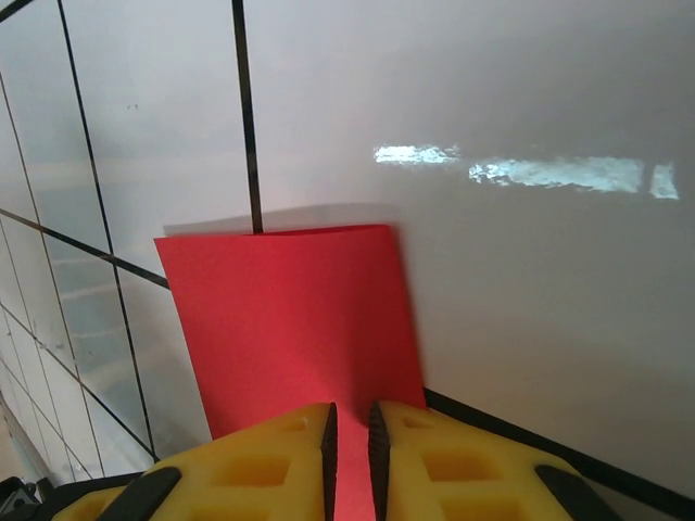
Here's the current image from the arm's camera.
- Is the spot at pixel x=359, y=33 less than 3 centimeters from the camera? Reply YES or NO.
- NO
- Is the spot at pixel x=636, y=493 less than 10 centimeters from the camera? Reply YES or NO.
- YES
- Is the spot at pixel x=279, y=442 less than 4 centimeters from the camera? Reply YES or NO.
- NO
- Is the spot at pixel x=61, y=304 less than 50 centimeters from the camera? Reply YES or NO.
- YES
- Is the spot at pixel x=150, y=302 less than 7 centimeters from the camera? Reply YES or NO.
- NO
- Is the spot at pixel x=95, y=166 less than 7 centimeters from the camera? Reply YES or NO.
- NO
